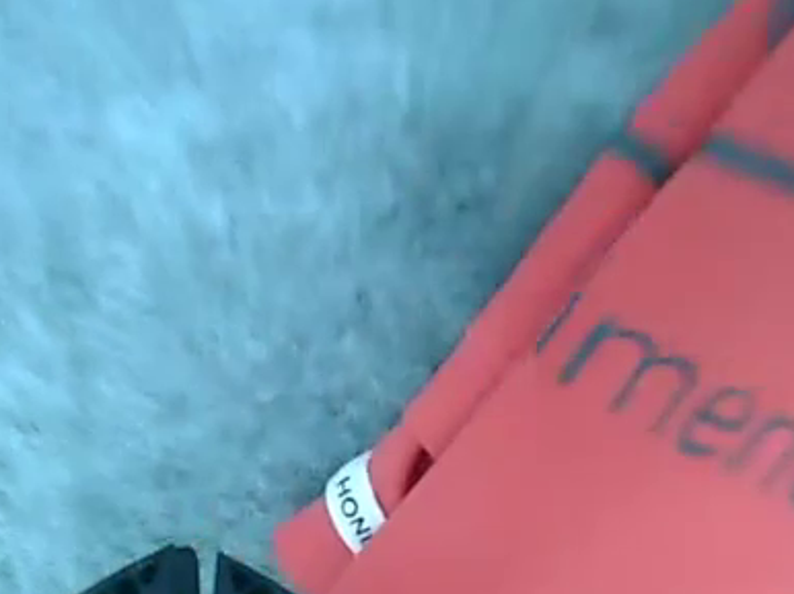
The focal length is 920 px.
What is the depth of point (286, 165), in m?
0.15
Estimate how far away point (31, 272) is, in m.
0.16
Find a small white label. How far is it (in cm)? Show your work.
Position in the image: (348, 504)
Edge pixels: (345, 465), (363, 548)
Apparent span = √((363 − 345)² + (548 − 465)²) = 85 px
Actual span ≈ 1.5 cm
Distance from the camera = focal length × actual span / apparent span = 920 × 1.5 / 85 = 16.2 cm
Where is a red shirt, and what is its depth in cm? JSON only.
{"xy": [653, 549], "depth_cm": 15.5}
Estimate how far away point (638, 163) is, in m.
0.14
